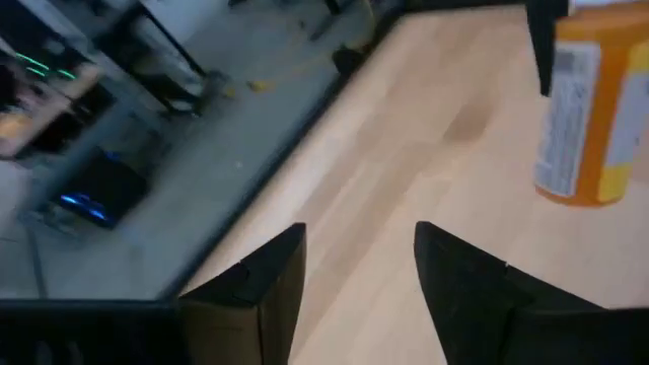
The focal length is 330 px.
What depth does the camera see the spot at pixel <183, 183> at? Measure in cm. 250.8cm
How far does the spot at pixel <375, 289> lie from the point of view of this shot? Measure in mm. 364mm
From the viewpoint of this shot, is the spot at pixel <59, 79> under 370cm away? Yes
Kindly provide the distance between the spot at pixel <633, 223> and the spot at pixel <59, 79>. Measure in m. 3.213m
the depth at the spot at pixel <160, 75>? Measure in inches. 119.0in
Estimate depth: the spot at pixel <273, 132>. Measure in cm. 233.3cm
